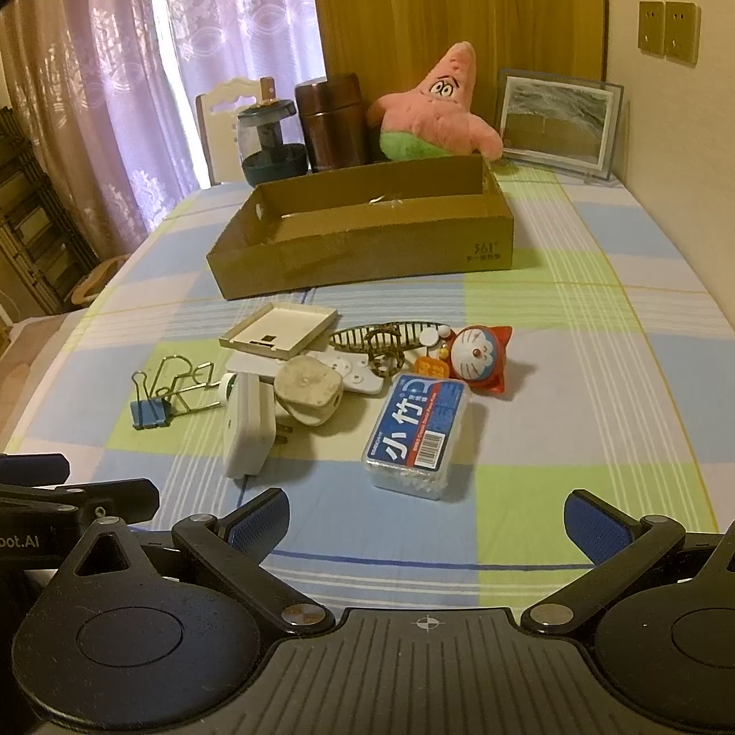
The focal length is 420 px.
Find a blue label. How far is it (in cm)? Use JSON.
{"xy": [416, 419], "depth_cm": 28.3}
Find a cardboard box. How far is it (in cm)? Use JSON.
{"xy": [347, 238], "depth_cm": 40.4}
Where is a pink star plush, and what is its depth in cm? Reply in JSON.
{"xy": [426, 121], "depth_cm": 55.0}
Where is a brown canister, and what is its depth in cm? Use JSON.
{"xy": [332, 111], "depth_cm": 55.7}
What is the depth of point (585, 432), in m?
0.30
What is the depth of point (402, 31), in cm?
52.3
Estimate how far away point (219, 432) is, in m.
0.33
